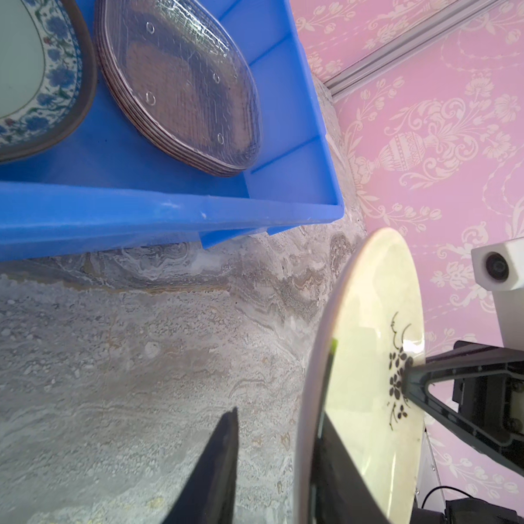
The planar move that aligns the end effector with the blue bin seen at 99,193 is 5.3 cm left and 6.4 cm up.
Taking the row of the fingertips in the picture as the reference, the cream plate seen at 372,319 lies above it.
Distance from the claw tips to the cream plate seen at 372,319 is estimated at 8.4 cm.
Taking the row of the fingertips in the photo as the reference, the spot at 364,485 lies below it.
